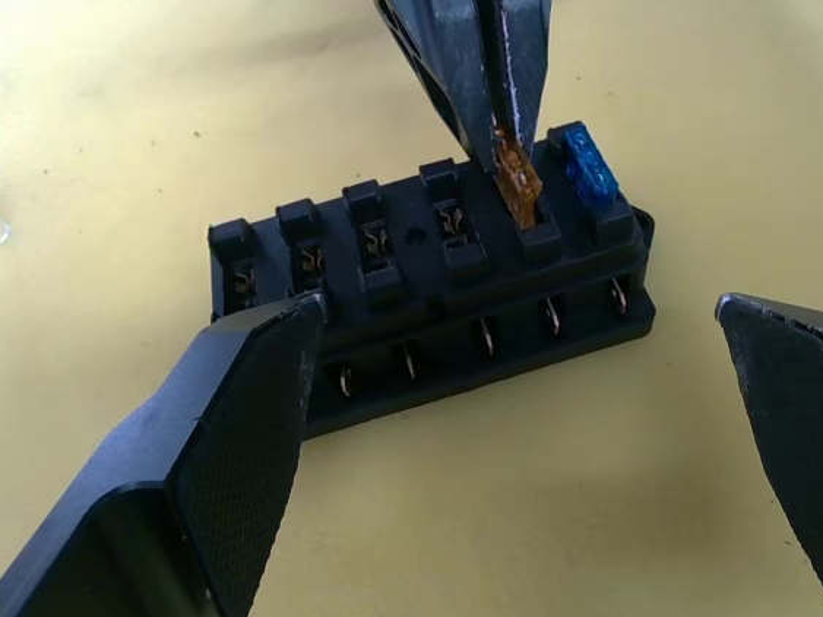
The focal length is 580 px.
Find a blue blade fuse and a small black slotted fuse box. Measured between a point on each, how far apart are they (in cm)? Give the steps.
Blue blade fuse: at (592, 180), depth ≈ 11.5 cm
Small black slotted fuse box: at (449, 298), depth ≈ 11.3 cm
Offset across the image ≈ 3.7 cm
Depth offset = 11.5 - 11.3 = 0.2 cm
Distance = √(offset across the image² + depth offset²) = √(3.7² + 0.2²) = 3.7 cm
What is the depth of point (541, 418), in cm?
12.6
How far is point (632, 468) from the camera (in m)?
0.115
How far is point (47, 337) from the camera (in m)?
0.154
